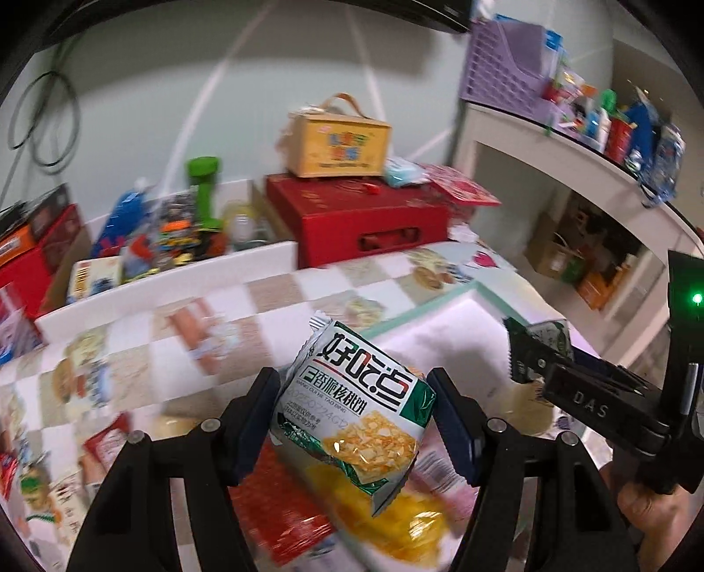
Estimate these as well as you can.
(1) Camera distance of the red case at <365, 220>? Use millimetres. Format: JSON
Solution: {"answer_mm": 451}
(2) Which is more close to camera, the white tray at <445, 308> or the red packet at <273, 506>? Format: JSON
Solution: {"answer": "red packet"}
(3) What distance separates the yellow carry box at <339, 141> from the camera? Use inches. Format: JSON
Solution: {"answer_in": 18.9}
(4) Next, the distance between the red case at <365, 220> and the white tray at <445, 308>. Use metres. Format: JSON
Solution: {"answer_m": 0.215}
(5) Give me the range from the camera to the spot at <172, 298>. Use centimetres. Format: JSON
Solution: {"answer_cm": 28.4}
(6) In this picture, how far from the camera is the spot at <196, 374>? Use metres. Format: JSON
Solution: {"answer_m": 0.225}
